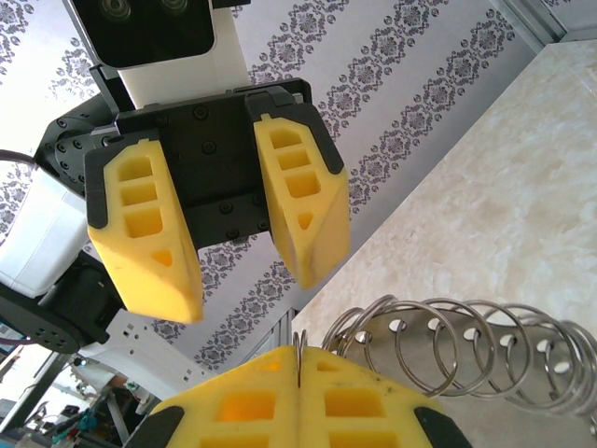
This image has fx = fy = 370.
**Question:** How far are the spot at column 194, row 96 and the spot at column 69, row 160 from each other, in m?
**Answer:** ~0.126 m

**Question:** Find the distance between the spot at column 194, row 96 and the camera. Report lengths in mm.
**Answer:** ~163 mm

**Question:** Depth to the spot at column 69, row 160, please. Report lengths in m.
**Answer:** ~0.236 m

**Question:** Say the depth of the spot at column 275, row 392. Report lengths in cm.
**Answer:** ~6.9 cm

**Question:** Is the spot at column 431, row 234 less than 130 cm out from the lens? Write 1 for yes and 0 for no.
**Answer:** 1

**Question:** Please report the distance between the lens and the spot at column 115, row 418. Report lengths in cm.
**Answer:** ~335.4 cm

